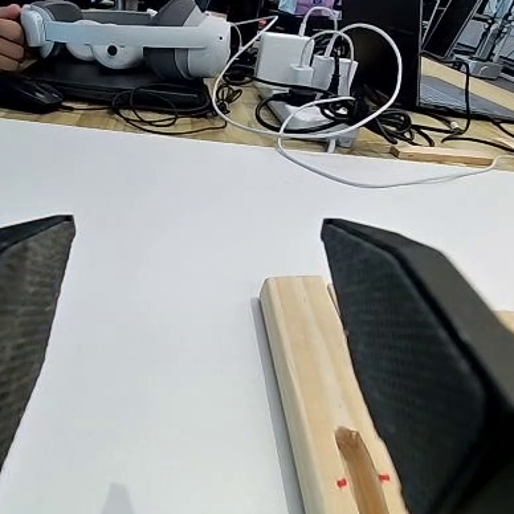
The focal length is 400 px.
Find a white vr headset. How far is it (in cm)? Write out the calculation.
Location: (182, 41)
Edges: (28, 44), (229, 34)
Apparent span = √((229 − 28)² + (44 − 34)²) = 201 px
Actual span ≈ 28.2 cm
Depth = focal length × actual span / apparent span = 400 × 28.2 / 201 = 56.1 cm
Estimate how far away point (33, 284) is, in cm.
7.7
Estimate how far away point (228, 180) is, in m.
0.40
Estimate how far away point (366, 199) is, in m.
0.41
